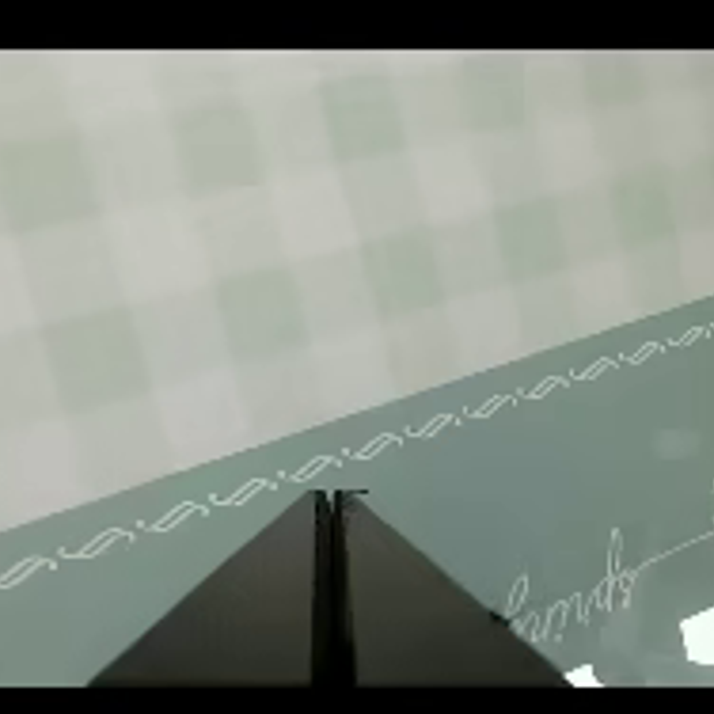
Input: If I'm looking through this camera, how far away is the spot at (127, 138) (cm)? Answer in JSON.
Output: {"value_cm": 40.6}
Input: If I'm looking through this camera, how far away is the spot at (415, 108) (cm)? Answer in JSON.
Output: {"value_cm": 46.4}
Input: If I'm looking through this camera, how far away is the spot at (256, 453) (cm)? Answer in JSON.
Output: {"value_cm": 42.5}
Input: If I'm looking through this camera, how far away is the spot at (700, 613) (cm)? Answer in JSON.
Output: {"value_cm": 52.8}
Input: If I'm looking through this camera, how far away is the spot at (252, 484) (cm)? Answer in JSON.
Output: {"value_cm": 42.3}
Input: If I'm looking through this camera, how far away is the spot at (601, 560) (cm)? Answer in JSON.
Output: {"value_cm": 50.1}
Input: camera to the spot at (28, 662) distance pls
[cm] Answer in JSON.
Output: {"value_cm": 38.1}
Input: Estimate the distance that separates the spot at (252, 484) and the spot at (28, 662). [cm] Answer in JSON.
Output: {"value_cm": 12.2}
